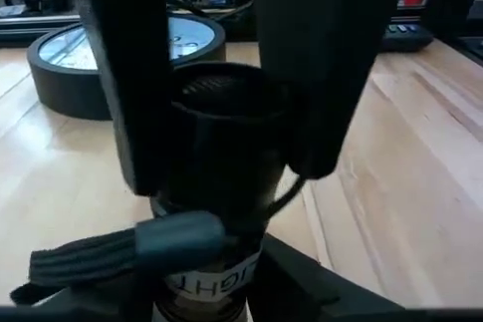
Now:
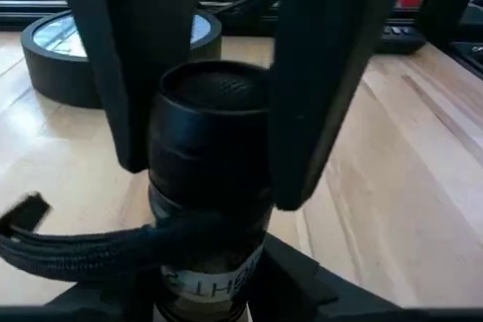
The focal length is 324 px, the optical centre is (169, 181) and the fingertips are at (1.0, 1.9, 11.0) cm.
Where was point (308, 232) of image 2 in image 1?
[324, 235]
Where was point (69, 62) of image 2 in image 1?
[74, 75]
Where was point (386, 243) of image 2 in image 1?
[404, 244]
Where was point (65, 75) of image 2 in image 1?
[72, 88]
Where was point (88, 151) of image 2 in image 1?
[97, 163]
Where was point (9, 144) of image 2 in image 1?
[18, 159]
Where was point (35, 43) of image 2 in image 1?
[41, 58]
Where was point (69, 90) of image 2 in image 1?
[76, 103]
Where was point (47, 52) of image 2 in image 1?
[53, 66]
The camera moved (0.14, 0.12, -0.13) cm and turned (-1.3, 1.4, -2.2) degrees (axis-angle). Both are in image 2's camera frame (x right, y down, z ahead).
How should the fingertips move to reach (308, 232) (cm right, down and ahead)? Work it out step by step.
Same point in image 1: (324, 235)
Lens distortion: small
Corrected for the turn = (324, 235) rotated by (1.3, -1.4, 2.2) degrees = (312, 233)
Shift in x = 312 - 308 = 4 px, too small to triangulate
Estimated depth ≈ 16.6 cm
Right of the camera = (x - centre x) * depth / focal length = (308 - 169) * 16.6 / 324 = 7.1 cm
Down from the camera = (y - centre y) * depth / focal length = (232 - 181) * 16.6 / 324 = 2.6 cm
From the fingertips = (right, down, depth) - fingertips = (7.1, 2.6, 16.6) - (1.0, 1.9, 11.0) = (6.1, 0.7, 5.6) cm
Between the fingers? no
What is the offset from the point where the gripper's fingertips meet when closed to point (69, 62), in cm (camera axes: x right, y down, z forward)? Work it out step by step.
Same point in image 1: (74, 75)
Lens distortion: small
Corrected for the turn = (74, 75) rotated by (1.3, -1.4, 2.2) degrees = (69, 62)
Shift in x = 69 - 69 = 0 px, too small to triangulate
Estimated depth ≈ 25.5 cm
Right of the camera = (x - centre x) * depth / focal length = (69 - 169) * 25.5 / 324 = -7.9 cm
Down from the camera = (y - centre y) * depth / focal length = (62 - 181) * 25.5 / 324 = -9.4 cm
From the fingertips = (right, down, depth) - fingertips = (-7.9, -9.4, 25.5) - (1.0, 1.9, 11.0) = (-8.9, -11.3, 14.5) cm
Between the fingers? no
